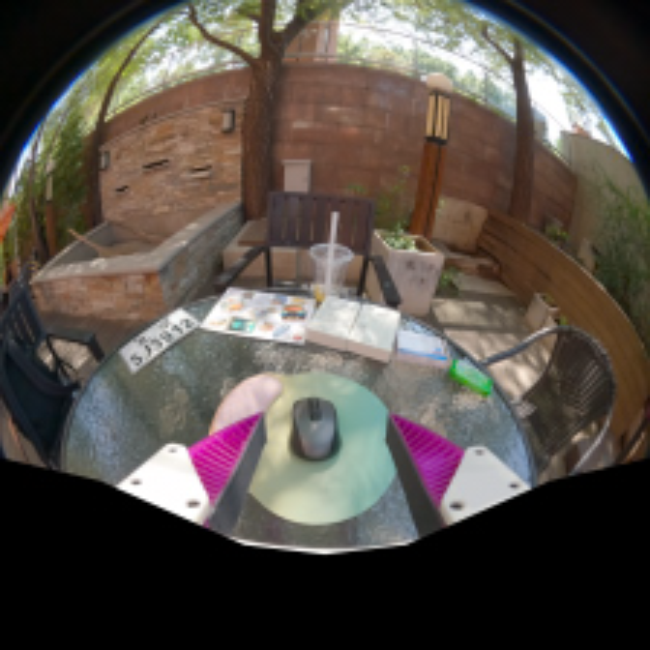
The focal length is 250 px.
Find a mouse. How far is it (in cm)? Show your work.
Pixel: (314, 425)
Endpoints: (291, 429), (338, 429)
Size in the image = 338 - 291 = 47 px
Physical size ≈ 5.7 cm
Distance = focal length × physical size / size in the image = 250 × 5.7 / 47 = 30.3 cm
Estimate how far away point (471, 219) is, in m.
2.910
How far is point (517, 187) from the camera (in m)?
2.128
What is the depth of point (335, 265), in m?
0.499
